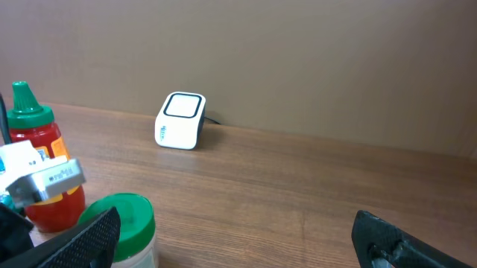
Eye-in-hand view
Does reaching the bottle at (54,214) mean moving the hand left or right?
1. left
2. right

1.

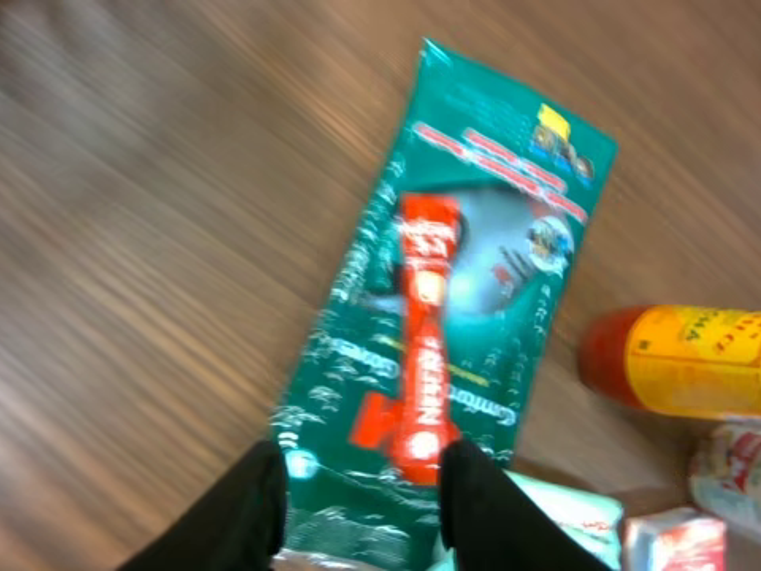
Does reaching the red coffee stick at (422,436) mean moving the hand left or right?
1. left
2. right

2.

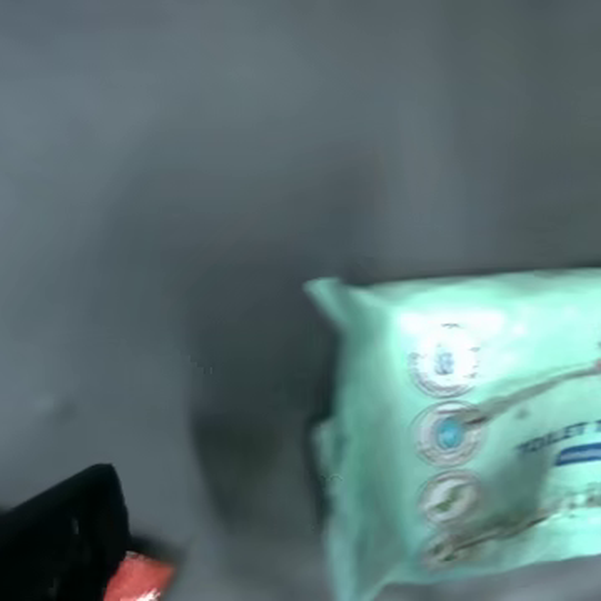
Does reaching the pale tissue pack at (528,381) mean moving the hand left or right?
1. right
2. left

1.

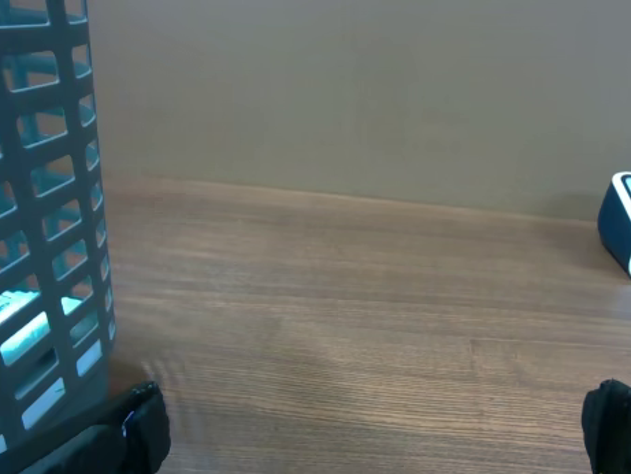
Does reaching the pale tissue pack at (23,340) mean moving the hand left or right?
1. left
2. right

1.

